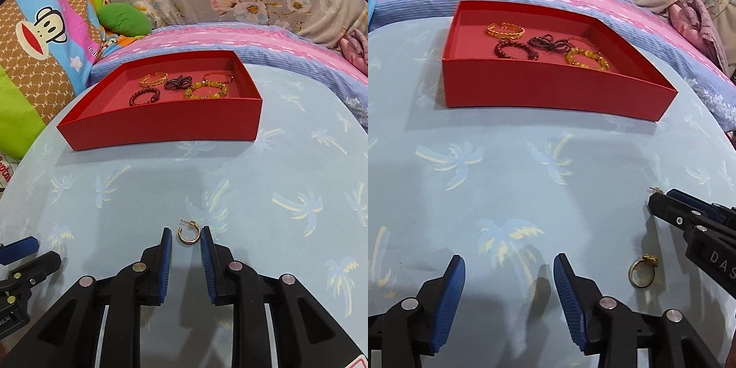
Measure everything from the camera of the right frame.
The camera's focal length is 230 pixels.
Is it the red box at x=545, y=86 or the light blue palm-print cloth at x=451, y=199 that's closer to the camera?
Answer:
The light blue palm-print cloth.
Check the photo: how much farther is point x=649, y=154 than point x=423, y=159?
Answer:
7.4 cm.
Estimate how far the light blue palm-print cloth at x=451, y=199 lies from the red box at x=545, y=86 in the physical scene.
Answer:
12.3 cm.
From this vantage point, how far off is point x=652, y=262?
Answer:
15.4 cm.
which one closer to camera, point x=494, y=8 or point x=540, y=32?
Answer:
Point x=494, y=8.
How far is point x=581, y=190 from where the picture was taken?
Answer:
17.3 cm.
